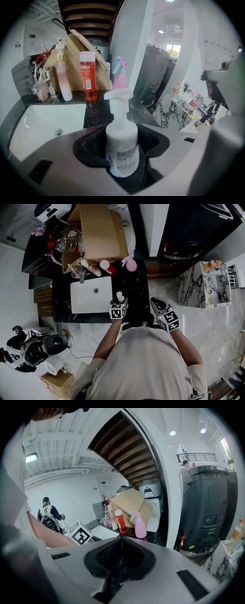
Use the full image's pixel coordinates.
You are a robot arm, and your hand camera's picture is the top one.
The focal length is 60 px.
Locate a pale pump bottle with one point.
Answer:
(63, 77)

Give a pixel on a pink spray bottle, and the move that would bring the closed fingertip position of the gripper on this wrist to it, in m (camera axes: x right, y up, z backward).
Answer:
(119,77), offset (-0.019, 0.152, -0.173)

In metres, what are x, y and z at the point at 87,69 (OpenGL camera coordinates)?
(-0.125, 0.097, -0.180)

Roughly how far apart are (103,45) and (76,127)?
1381 mm

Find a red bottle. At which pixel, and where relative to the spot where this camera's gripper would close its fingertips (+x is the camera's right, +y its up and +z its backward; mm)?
[87,77], offset (-140, 128, -86)

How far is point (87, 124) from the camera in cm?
17.0

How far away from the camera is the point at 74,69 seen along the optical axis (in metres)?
0.23

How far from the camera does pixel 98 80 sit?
1.083ft

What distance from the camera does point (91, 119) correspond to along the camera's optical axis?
18.8cm

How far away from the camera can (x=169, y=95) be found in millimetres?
647

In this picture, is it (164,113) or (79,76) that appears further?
(164,113)

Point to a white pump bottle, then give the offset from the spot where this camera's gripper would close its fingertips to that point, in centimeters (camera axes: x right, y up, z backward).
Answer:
(121, 142), offset (-0.8, -0.9, 4.3)

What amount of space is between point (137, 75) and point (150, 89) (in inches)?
15.95

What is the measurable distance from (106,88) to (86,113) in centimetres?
22.4

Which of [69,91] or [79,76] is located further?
[79,76]

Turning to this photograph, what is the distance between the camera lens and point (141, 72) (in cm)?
75.8

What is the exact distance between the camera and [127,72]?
26.14 inches

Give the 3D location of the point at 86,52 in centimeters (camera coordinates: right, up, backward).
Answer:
(-12.5, 15.6, -15.5)

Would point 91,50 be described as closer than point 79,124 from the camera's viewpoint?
No

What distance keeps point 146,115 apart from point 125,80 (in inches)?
8.23

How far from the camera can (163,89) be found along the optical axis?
113.1 cm
